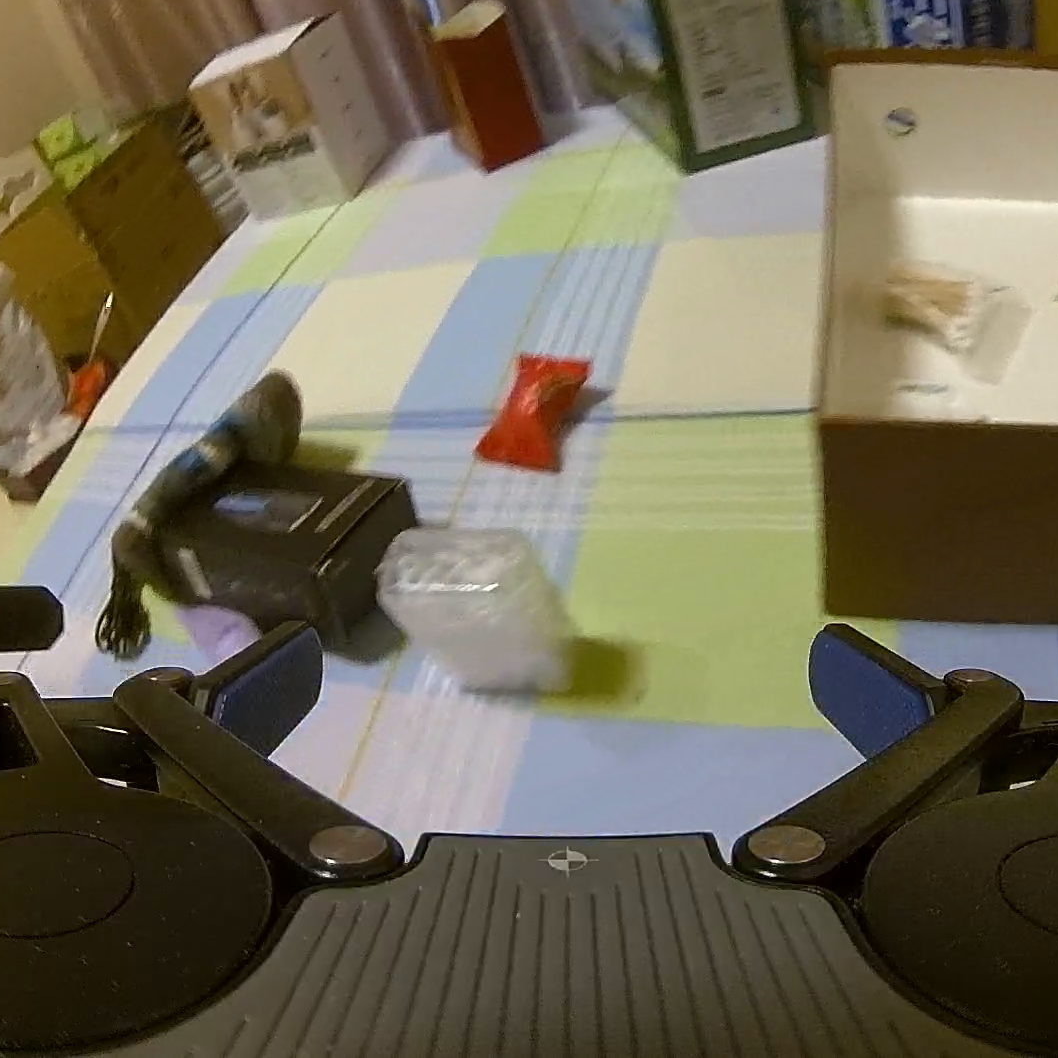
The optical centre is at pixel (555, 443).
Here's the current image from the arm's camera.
Provide the 3D position vector of the red candy in the camera's frame, axes x right, y down, z forward, in mm.
(-16, -19, 394)
